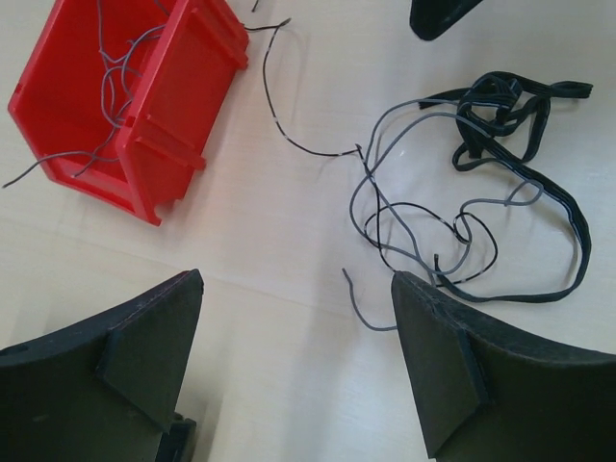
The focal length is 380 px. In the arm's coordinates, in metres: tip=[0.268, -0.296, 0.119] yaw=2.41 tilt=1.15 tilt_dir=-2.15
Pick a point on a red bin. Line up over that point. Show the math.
Red bin: pixel (178, 84)
Going straight down, the gripper lands at: (355, 295)
Gap right in the image ≈ -0.102 m
Gap up in the image ≈ 0.139 m
Image right, in the arm's axes = (cos(yaw), sin(yaw)) = (cos(2.41), sin(2.41)) = (-0.744, 0.668)
Image up, in the arm's axes = (-sin(yaw), cos(yaw)) = (-0.668, -0.744)
Move = gap right * image right + gap up * image up = -0.102 * (-0.744, 0.668) + 0.139 * (-0.668, -0.744) = (-0.017, -0.172) m
Goal = tip + move = (0.268, -0.296) + (-0.017, -0.172) = (0.251, -0.468) m
Length of the move = sqrt((-0.017)^2 + (-0.172)^2) = 0.173 m
Already lined up (within 0.02 m)? 0.173 >= 0.02, so no
